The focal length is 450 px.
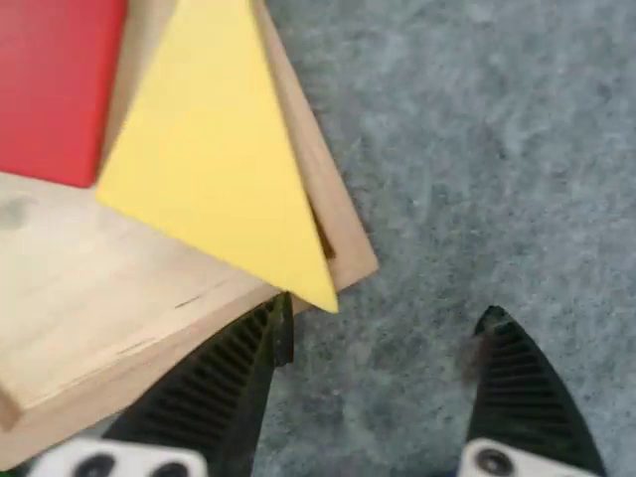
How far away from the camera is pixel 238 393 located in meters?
0.093

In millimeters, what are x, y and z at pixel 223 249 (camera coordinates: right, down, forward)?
(-28, 3, 120)

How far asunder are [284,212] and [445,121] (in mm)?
56

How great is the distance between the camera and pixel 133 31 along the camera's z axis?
0.342ft

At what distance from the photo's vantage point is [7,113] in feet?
0.315

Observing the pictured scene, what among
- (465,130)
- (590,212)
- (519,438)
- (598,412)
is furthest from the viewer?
(598,412)

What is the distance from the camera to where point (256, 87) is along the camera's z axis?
0.111 m

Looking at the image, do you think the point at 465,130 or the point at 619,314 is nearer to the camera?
the point at 465,130

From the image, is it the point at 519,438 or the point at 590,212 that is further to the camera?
the point at 590,212

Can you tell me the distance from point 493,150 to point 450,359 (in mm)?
74

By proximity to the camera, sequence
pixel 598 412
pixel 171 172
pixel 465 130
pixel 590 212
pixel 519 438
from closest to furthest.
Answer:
pixel 519 438
pixel 171 172
pixel 465 130
pixel 590 212
pixel 598 412

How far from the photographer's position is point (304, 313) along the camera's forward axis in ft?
0.460

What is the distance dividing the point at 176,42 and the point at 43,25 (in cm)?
2.7

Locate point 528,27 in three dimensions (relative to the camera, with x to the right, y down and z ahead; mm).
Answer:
(59, -62, 132)

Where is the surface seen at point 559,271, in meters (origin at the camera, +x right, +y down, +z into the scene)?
(0.083, 0.012, 0.161)

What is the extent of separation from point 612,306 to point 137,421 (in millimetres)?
170

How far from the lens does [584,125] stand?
5.79 inches

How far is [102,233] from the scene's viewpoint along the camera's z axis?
0.116 metres

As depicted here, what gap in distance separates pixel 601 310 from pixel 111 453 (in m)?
0.171

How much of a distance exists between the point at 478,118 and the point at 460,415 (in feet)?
0.355

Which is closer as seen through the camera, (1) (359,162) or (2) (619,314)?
(1) (359,162)

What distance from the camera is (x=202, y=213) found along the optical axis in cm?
11.6

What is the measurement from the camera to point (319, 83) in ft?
0.398
